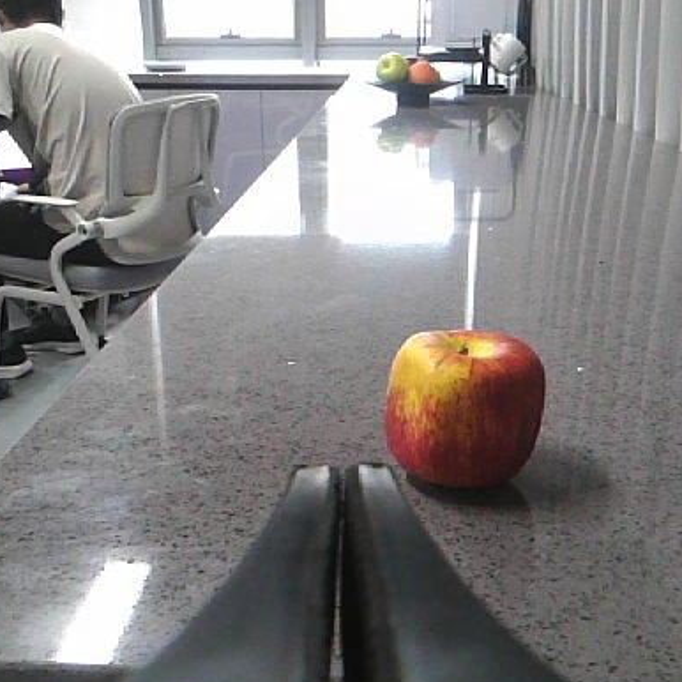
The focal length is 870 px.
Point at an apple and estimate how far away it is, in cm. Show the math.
Pixel: (463, 386)
Endpoints: (386, 409), (543, 409)
Span in the image = 543 - 386 = 157 px
True span ≈ 7.0 cm
Depth = focal length × true span / span in the image = 870 × 7.0 / 157 = 38.8 cm
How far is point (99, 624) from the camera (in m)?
0.307
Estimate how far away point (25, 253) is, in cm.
239.7
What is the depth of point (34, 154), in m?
2.408
